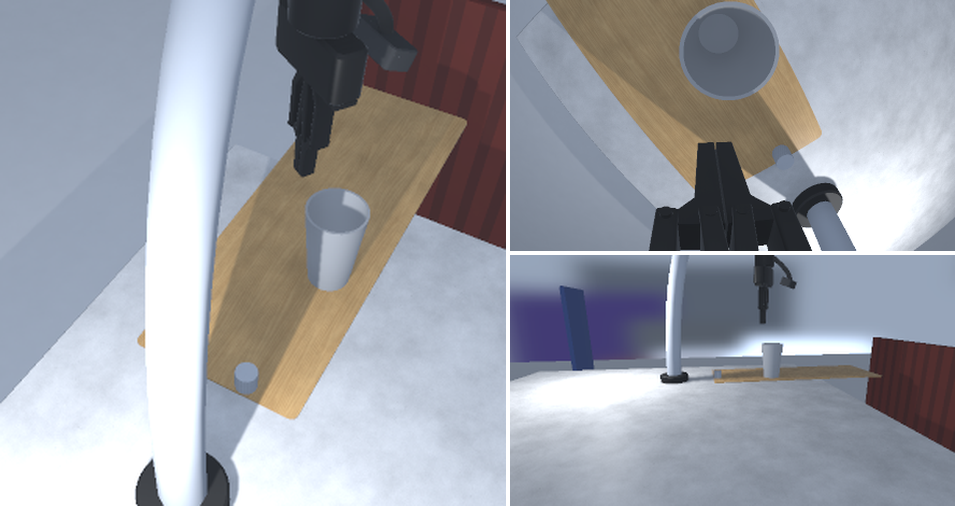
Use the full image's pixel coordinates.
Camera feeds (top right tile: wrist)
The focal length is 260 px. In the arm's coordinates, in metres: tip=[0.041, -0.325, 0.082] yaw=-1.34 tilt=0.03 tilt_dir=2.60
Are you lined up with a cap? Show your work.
Cap: at (782, 157)
Spot straight below the gripper: (705, 67)
Offset right in the picture ≈ 0.099 m
Offset up in the picture ≈ -0.112 m
Picture right, in the arm's axes = (cos(yaw), sin(yaw)) = (cos(-1.34), sin(-1.34)) = (0.229, -0.973)
Picture up, in the arm's axes = (-sin(yaw), cos(yaw)) = (0.973, 0.229)
Move = offset right * picture right + offset up * picture up = 0.099 * (0.229, -0.973) + (-0.112) * (0.973, 0.229) = (-0.086, -0.122) m
New position = tip + move = (0.041, -0.325) + (-0.086, -0.122) = (-0.045, -0.447) m
Length of the move = sqrt((-0.086)^2 + (-0.122)^2) = 0.149 m
Lined up (within 0.02 m)? 0.149 >= 0.02, so no
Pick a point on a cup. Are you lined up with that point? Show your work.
Cup: at (728, 51)
Spot straight below the gripper: (705, 67)
Offset right in the picture ≈ 0.026 m
Offset up in the picture ≈ 0.022 m
Picture right, in the arm's axes = (cos(yaw), sin(yaw)) = (cos(-1.34), sin(-1.34)) = (0.229, -0.973)
Picture up, in the arm's axes = (-sin(yaw), cos(yaw)) = (0.973, 0.229)
Move = offset right * picture right + offset up * picture up = 0.026 * (0.229, -0.973) + 0.022 * (0.973, 0.229) = (0.027, -0.020) m
New position = tip + move = (0.041, -0.325) + (0.027, -0.020) = (0.068, -0.345) m
Length of the move = sqrt(0.027^2 + (-0.020)^2) = 0.034 m
Lined up (within 0.02 m)? 0.034 >= 0.02, so no
